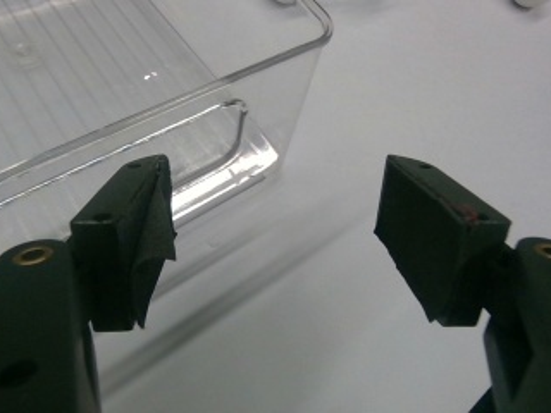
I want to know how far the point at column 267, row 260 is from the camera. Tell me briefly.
The depth is 16.3 cm.

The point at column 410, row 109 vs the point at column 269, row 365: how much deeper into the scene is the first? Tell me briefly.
By about 7.5 cm.

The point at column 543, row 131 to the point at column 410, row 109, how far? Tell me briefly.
Around 8.3 cm, point to point.

